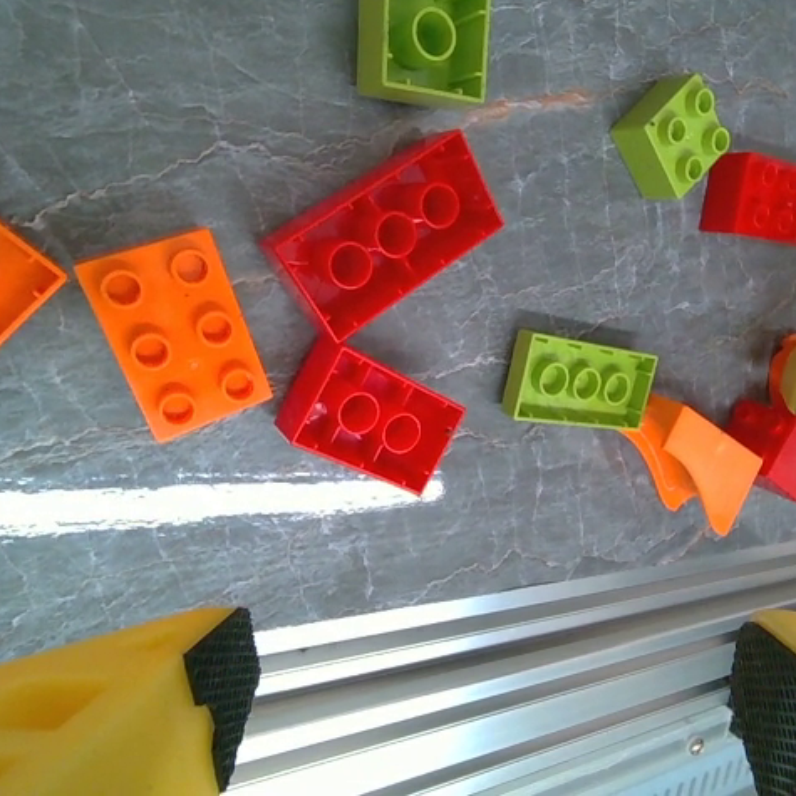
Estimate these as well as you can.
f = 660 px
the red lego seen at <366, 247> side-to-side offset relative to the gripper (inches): left 1.5
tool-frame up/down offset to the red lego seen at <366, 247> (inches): up 1.1
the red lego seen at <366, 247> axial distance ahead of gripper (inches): 4.6
